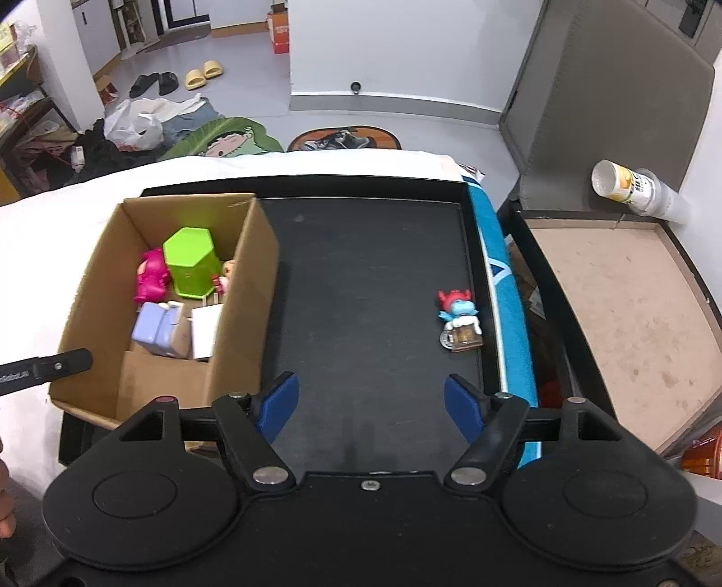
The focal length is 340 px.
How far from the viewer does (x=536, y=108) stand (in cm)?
101.1

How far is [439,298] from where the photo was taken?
1.065 ft

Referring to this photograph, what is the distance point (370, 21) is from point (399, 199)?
105.2cm

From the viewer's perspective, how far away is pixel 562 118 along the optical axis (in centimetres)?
40.4

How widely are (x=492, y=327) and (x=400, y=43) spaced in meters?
1.23

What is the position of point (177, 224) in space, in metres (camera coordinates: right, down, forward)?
(-0.189, -0.074, 0.286)

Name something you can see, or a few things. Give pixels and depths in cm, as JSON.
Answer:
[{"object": "small blue-and-red figurine", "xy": [457, 316], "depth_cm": 30.6}]

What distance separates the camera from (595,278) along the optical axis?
0.40m

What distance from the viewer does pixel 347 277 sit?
13.40 inches

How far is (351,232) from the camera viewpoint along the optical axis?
365 millimetres

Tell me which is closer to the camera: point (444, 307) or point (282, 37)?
point (444, 307)

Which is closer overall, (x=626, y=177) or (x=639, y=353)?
(x=639, y=353)

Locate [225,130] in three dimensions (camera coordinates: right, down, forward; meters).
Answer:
(-0.587, -0.691, 1.158)

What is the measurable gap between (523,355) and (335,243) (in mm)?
229

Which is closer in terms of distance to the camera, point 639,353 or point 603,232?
point 639,353

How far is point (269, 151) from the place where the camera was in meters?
1.10

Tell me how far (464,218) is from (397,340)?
0.553ft

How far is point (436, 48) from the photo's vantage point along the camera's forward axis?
101.8cm
